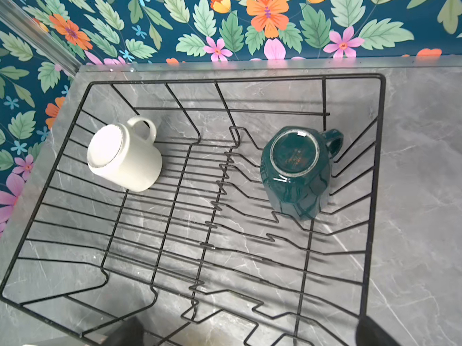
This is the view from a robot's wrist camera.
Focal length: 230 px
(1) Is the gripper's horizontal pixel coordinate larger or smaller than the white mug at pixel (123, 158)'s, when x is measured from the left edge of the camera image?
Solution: larger
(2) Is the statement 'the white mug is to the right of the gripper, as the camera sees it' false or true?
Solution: false
